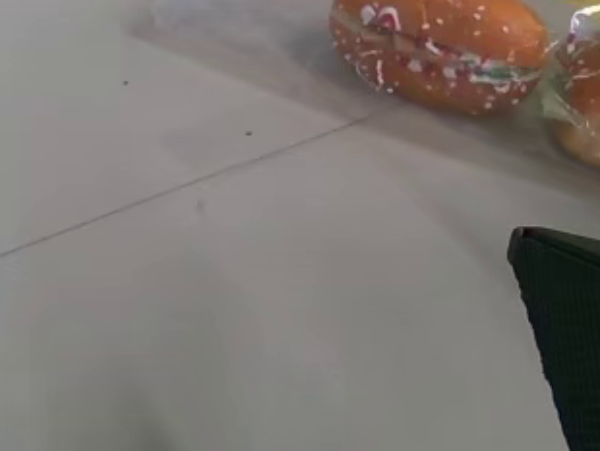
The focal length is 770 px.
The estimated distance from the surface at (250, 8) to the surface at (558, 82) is 127 mm.
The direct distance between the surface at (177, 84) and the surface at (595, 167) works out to 146 mm.
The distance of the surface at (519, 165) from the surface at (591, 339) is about 184 mm.
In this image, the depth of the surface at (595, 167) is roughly 271 mm.
